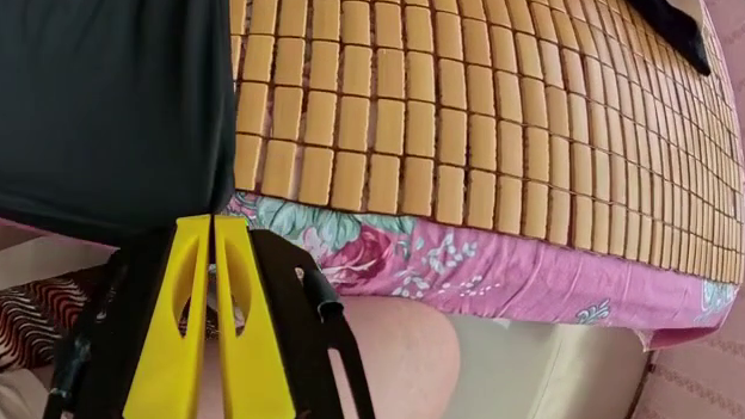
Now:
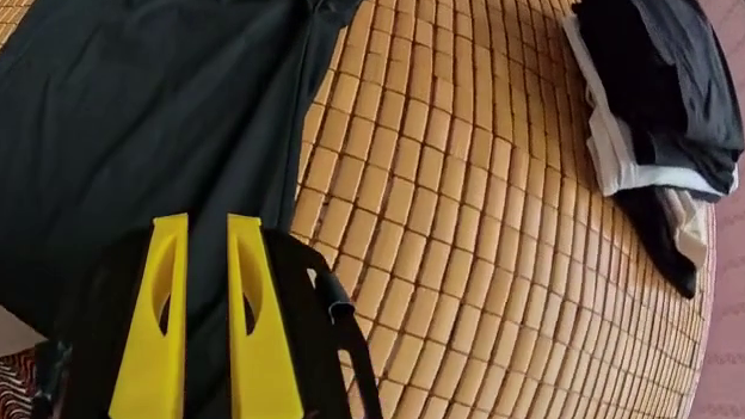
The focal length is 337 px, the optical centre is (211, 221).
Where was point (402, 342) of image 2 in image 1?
[379, 107]
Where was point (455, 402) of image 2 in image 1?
[472, 169]
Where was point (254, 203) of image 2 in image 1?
[175, 14]
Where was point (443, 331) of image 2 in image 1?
[424, 89]
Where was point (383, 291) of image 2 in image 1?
[338, 62]
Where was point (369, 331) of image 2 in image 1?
[336, 103]
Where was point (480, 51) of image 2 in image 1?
out of view
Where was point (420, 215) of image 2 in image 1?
out of view
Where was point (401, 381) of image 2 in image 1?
[395, 153]
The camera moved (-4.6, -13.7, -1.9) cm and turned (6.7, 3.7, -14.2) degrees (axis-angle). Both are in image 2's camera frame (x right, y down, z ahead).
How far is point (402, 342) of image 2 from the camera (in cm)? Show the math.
In image 1: (379, 107)
Lens distortion: too large to triangulate
Depth ~ 26.8 cm
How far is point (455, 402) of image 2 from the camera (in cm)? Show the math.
In image 1: (472, 169)
Lens distortion: too large to triangulate
Depth ~ 24.4 cm
